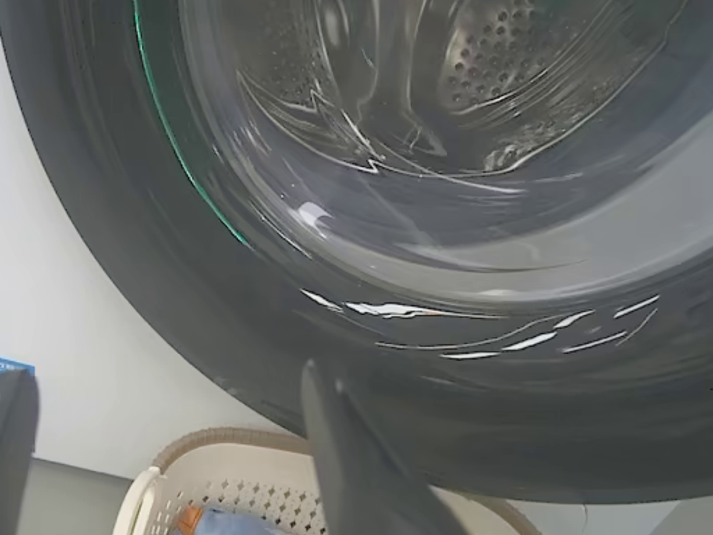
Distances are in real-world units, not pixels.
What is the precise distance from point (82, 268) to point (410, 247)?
0.217 m

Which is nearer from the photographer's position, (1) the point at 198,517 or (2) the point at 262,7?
(2) the point at 262,7

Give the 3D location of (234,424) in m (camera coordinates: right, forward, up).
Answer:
(-0.093, 0.530, -0.122)

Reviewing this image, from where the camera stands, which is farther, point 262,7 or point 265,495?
point 265,495

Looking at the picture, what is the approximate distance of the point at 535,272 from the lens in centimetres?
45.7

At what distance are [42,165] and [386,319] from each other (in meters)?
0.228

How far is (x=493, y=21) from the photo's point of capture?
0.414 meters

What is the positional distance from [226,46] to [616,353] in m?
0.284

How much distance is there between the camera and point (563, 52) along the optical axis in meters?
0.423

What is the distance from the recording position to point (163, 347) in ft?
1.593

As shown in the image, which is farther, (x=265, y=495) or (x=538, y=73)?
(x=265, y=495)

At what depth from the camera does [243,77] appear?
399mm

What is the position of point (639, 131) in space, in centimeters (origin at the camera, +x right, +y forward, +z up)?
(15.8, 43.8, 7.8)

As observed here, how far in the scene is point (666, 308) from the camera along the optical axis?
431mm

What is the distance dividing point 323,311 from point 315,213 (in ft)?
0.204

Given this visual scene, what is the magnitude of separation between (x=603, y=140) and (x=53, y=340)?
1.273ft

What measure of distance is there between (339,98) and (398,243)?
0.326ft

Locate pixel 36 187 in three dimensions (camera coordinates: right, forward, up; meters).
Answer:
(-0.199, 0.404, 0.050)

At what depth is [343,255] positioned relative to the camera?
449 mm

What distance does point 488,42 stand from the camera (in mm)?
421

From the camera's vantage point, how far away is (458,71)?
16.95 inches
